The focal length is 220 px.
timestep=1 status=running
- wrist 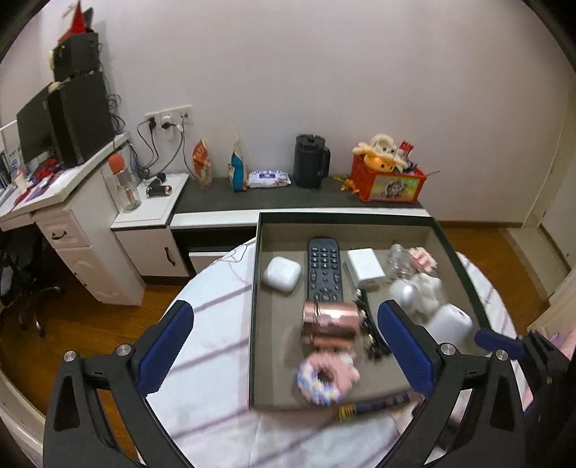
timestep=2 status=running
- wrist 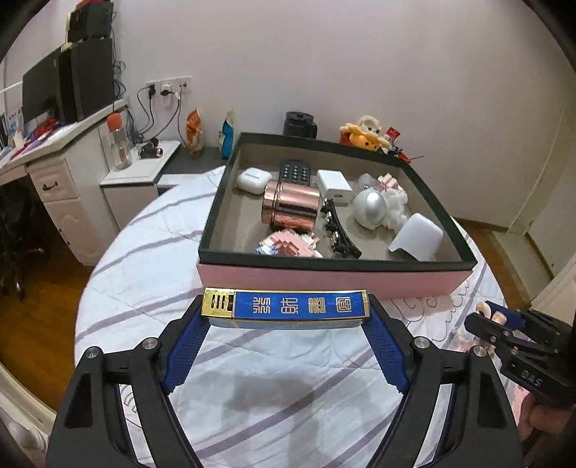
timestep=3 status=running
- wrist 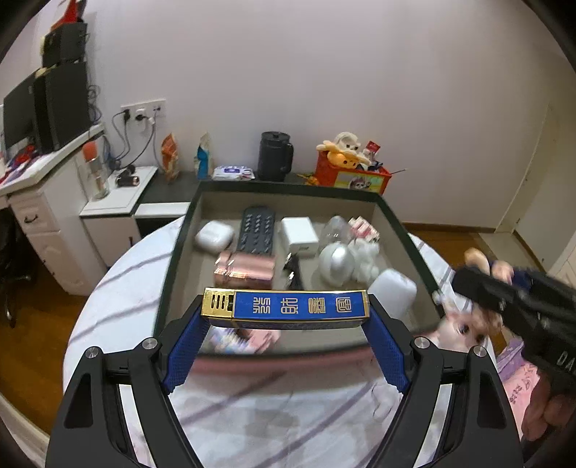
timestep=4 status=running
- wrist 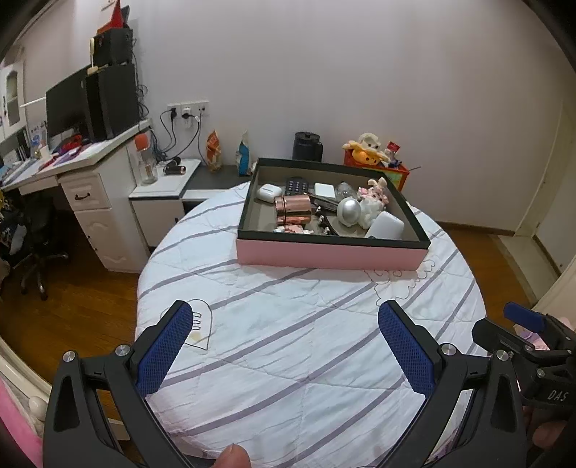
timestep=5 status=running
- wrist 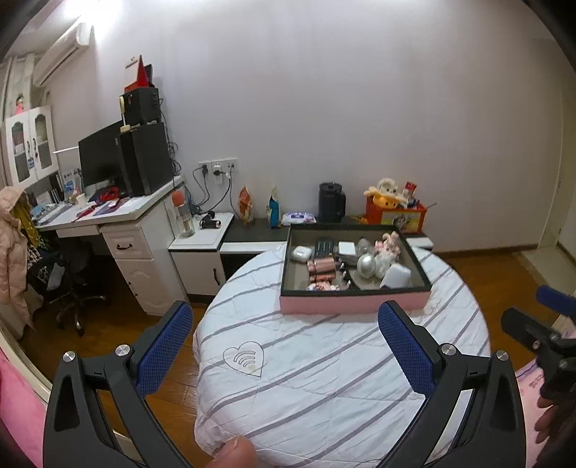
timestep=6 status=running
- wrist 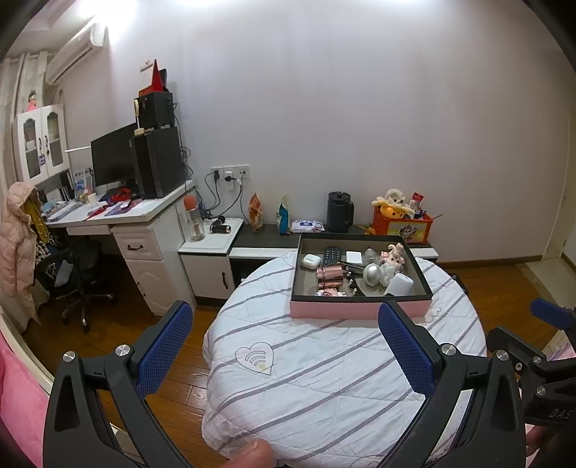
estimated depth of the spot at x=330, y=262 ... 20.8 inches
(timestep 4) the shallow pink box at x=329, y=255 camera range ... 11.5 inches
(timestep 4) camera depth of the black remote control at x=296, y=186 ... 17.1 inches
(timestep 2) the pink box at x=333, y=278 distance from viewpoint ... 6.7 inches
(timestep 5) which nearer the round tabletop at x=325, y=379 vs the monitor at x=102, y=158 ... the round tabletop
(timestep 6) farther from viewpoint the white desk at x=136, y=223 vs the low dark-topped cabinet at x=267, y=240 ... the low dark-topped cabinet
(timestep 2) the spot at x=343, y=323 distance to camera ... 3.9 inches
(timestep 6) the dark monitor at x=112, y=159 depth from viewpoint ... 43.9 inches
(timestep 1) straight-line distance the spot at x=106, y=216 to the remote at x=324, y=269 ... 36.9 inches
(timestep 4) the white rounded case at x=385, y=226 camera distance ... 12.7 inches
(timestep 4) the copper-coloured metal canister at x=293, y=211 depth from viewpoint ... 12.8 inches
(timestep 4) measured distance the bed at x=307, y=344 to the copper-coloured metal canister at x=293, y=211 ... 7.3 inches
